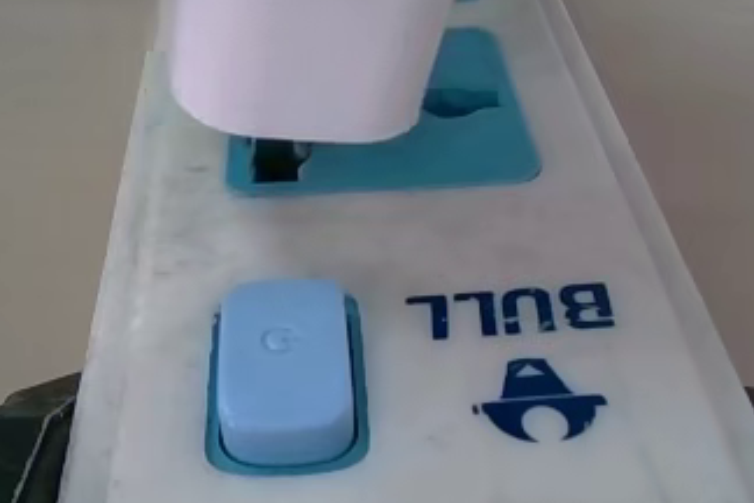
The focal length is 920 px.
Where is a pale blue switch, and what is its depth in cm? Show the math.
Pixel: (287, 399)
Edge pixels: (217, 373), (352, 373)
Apparent size = 352 - 217 = 135 px
Real size ≈ 1.1 cm
Depth = focal length * real size / apparent size = 920 * 1.1 / 135 = 7.5 cm
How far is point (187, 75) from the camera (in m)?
0.082
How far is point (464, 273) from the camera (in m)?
0.083
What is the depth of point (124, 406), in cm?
7.4
